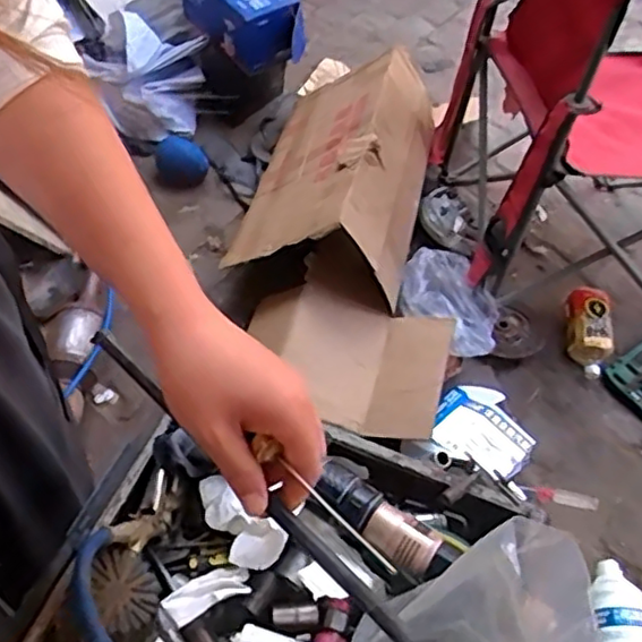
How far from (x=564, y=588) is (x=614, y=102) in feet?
4.914

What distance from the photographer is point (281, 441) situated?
1.282 feet

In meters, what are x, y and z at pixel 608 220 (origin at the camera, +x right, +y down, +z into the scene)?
(0.790, -0.281, 1.973)

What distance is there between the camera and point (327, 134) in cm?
159.0

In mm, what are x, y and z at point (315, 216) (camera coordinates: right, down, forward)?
(-13, -209, 1395)

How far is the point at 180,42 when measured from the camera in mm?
1864

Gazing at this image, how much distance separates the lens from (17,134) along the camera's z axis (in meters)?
0.368

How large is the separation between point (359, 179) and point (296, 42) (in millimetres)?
517

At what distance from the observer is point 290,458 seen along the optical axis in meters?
0.391

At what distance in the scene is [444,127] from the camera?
1.801 meters

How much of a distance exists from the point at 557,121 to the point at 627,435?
2.290 ft

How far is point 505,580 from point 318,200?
3.474 feet

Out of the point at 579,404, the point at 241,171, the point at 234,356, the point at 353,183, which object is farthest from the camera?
the point at 241,171

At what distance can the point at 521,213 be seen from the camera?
1.375 meters

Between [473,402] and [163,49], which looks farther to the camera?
[163,49]

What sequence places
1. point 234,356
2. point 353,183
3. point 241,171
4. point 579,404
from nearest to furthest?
1. point 234,356
2. point 353,183
3. point 579,404
4. point 241,171

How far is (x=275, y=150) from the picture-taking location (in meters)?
1.783

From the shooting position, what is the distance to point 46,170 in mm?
370

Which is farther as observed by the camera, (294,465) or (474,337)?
(474,337)

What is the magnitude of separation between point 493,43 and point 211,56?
2.524ft

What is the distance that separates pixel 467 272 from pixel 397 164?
29.3cm

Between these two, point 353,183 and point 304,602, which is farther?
point 353,183

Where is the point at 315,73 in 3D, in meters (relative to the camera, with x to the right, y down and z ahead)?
(-0.019, -0.752, 2.109)
